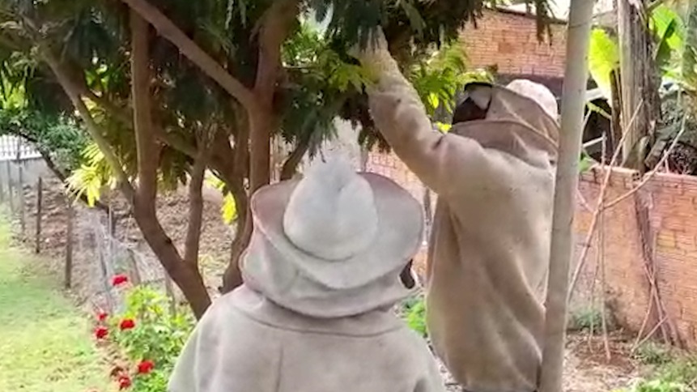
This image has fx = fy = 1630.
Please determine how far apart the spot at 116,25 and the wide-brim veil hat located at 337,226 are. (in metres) 0.81 meters
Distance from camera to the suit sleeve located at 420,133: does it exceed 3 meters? Yes
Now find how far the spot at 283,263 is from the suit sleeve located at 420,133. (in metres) 0.64 meters
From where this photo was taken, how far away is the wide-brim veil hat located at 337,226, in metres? 3.85 meters
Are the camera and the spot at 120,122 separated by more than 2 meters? Yes
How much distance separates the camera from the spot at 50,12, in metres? 4.09 meters
